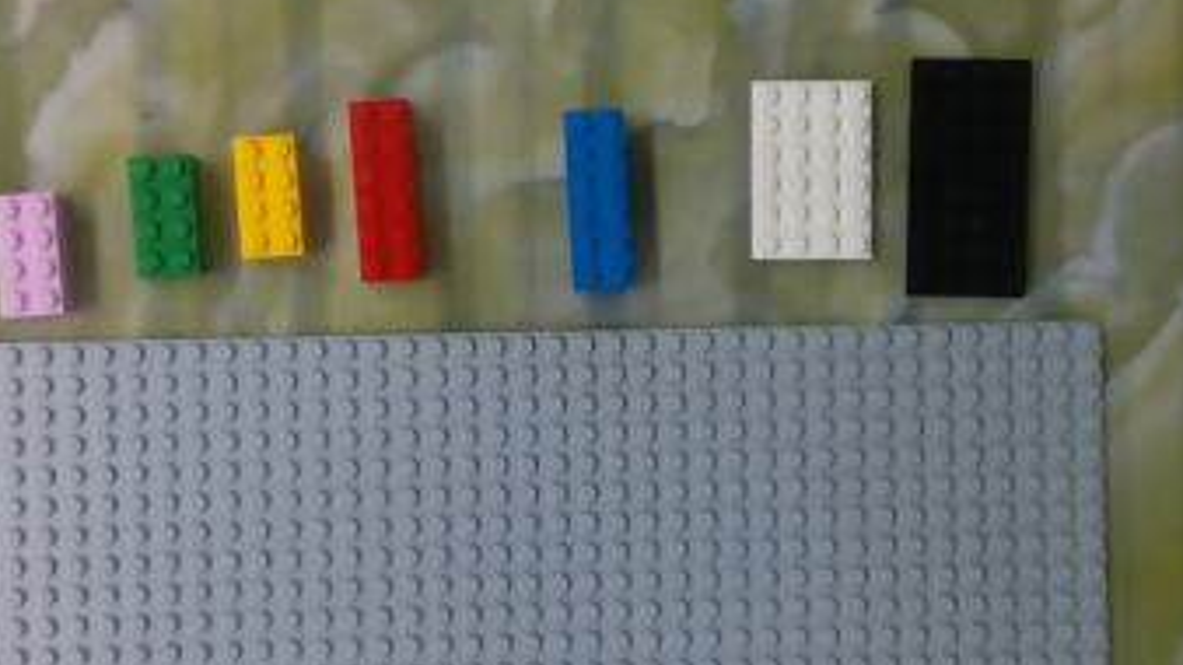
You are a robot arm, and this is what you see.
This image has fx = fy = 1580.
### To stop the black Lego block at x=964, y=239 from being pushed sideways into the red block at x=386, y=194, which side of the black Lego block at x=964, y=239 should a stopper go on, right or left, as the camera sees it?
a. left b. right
a

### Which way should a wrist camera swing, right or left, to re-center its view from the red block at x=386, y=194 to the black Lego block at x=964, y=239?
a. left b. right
b

